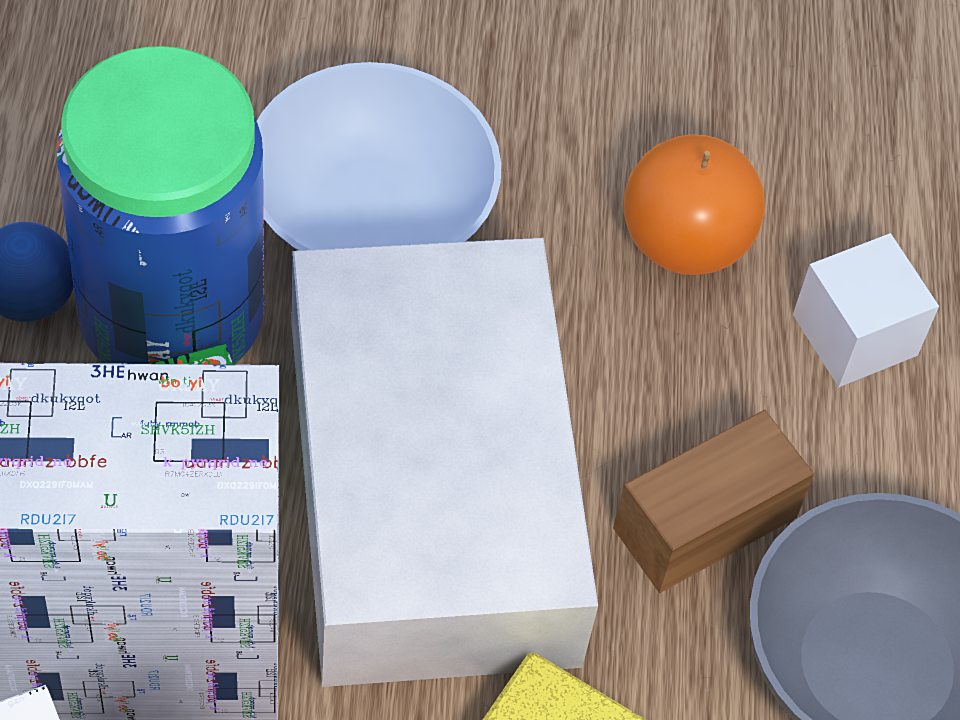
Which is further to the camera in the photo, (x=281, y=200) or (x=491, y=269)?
(x=281, y=200)

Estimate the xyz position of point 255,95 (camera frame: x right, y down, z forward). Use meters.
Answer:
(-0.103, -0.122, 1.126)

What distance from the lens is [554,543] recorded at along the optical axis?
0.950m

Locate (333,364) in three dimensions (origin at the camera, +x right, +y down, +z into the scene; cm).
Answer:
(-5.9, 0.2, 98.5)

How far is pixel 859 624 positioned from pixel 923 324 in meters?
0.138

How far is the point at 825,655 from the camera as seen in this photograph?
0.995 metres

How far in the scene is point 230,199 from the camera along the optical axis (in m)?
0.945

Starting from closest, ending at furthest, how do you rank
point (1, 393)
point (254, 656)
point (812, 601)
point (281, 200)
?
point (1, 393), point (254, 656), point (812, 601), point (281, 200)

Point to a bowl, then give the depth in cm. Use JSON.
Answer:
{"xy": [376, 160], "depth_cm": 110.7}

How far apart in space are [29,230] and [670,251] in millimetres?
274

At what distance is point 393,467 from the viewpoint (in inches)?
37.89

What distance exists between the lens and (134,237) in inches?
37.01

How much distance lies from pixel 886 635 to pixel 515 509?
16.8 cm

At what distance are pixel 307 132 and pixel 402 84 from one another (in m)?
0.048

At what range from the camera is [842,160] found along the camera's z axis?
44.50 inches

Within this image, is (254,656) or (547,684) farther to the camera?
(547,684)

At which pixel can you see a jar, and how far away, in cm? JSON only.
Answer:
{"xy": [163, 206], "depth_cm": 92.7}

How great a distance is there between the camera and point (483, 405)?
3.215ft

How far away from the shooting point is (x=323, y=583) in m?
0.934
